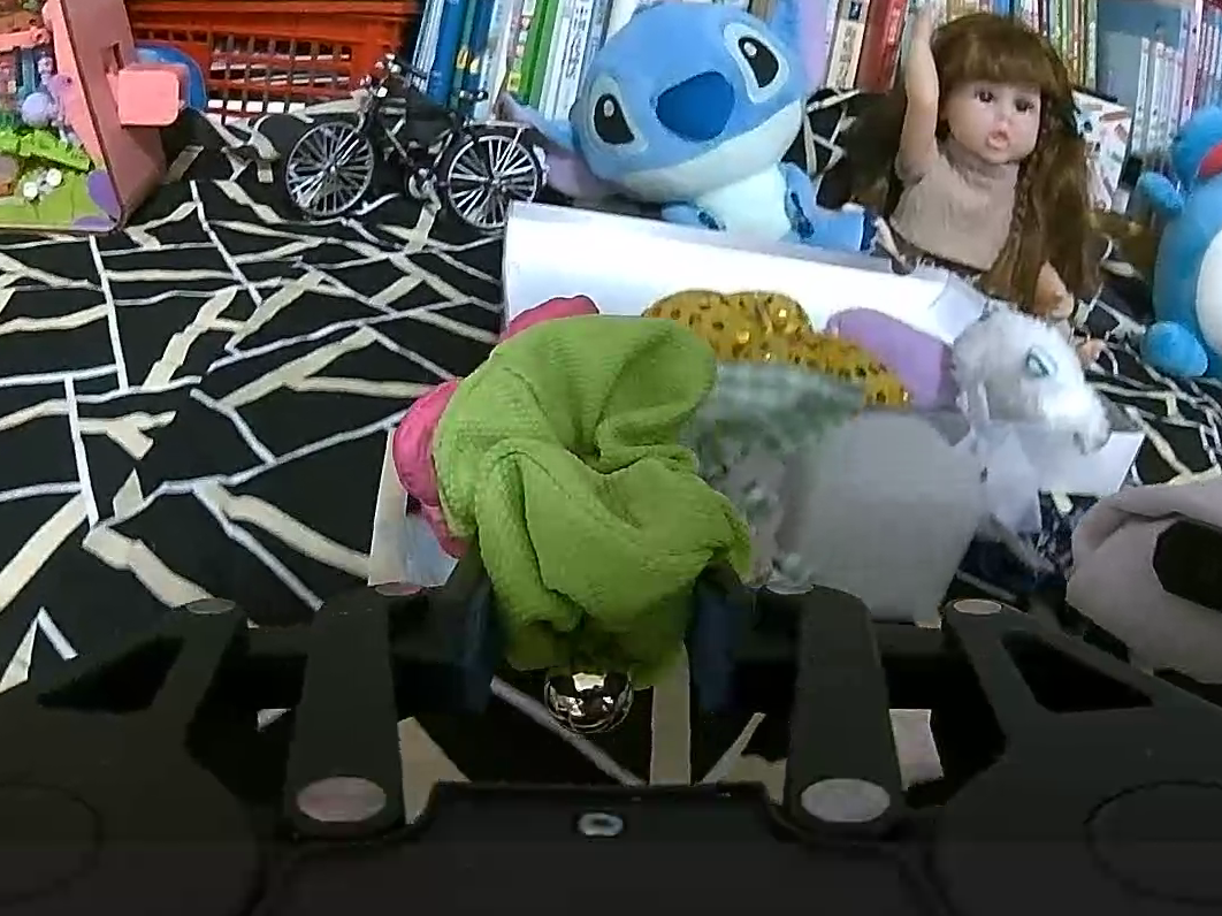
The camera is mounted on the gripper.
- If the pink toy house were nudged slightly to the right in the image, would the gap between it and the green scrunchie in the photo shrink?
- yes
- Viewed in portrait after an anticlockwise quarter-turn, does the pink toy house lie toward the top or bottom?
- bottom
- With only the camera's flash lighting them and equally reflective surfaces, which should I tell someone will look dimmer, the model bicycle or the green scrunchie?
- the model bicycle
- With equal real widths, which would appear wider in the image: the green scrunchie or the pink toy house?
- the green scrunchie
